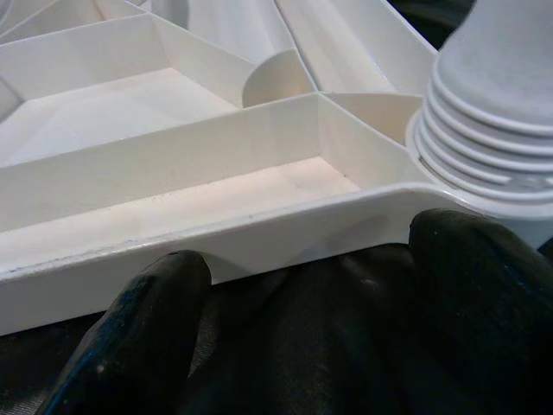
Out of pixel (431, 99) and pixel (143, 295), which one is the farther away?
That would be pixel (431, 99).
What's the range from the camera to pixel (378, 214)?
Estimated at 11 centimetres.
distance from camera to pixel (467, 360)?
I'd say 7 centimetres.
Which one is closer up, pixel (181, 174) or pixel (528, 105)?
Pixel (528, 105) is nearer the lens.
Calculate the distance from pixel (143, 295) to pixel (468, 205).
Somewhere around 8 centimetres.
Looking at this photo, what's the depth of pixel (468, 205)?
I'd say 9 centimetres.
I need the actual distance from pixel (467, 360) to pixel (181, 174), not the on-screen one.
About 13 centimetres, straight-line.
